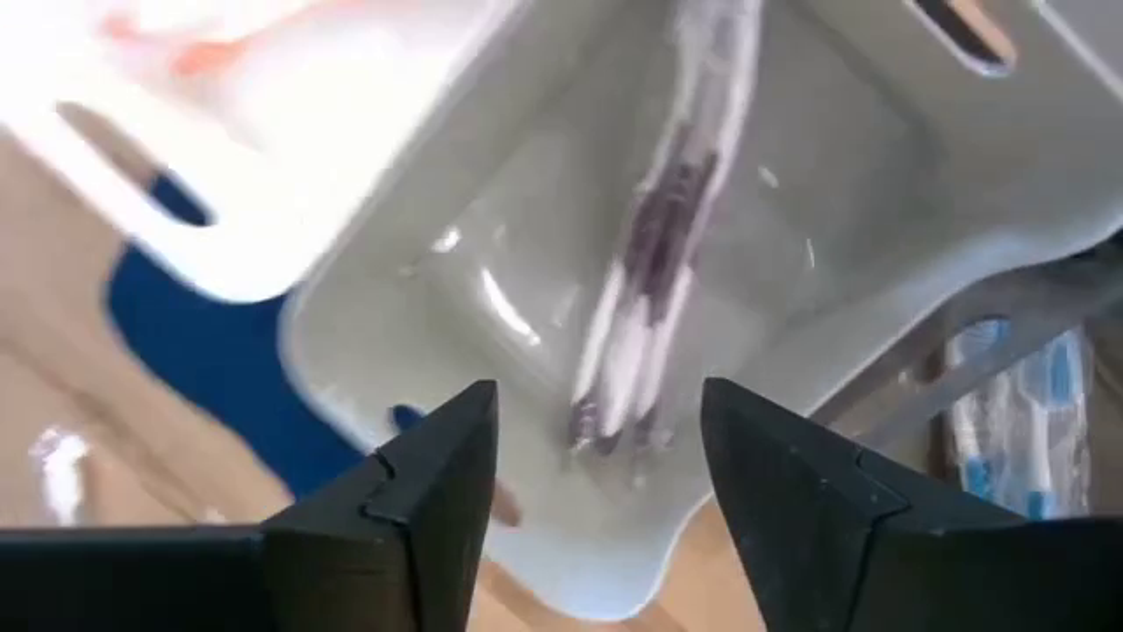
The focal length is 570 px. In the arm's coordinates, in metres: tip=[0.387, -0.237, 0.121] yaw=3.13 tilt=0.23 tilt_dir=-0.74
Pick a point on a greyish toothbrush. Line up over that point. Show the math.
Greyish toothbrush: at (653, 264)
Where the gripper would land: (637, 302)
Gap right in the image ≈ 0.005 m
Gap up in the image ≈ 0.015 m
Image right, in the arm's axes = (cos(yaw), sin(yaw)) = (cos(3.13), sin(3.13)) = (-1.000, 0.012)
Image up, in the arm's axes = (-sin(yaw), cos(yaw)) = (-0.012, -1.000)
Move = gap right * image right + gap up * image up = 0.005 * (-1.000, 0.012) + 0.015 * (-0.012, -1.000) = (-0.005, -0.015) m
Target = tip + move = (0.387, -0.237) + (-0.005, -0.015) = (0.382, -0.252) m
Length of the move = sqrt((-0.005)^2 + (-0.015)^2) = 0.016 m
Lined up before the move (within 0.02 m)? 0.016 < 0.02, so yes
